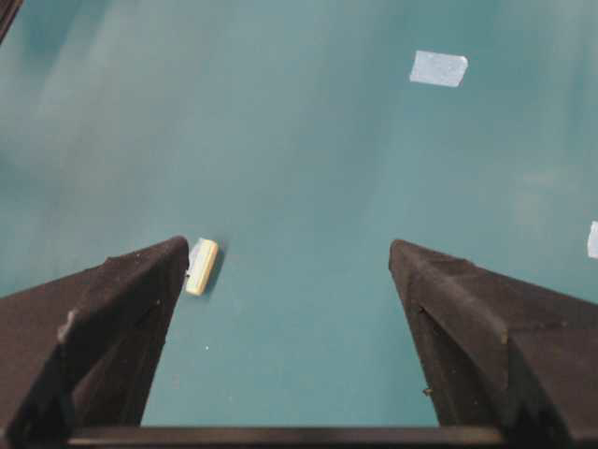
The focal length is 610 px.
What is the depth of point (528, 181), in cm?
29.4
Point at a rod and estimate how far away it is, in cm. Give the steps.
Location: (202, 266)
Endpoints: (191, 294), (209, 239)
Span in the image = √((209 − 191)² + (294 − 239)²) = 58 px
True span ≈ 2.5 cm
Depth = focal length × true span ÷ span in the image = 610 × 2.5 ÷ 58 = 26.3 cm
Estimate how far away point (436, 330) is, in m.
0.130
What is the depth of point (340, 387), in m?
0.267
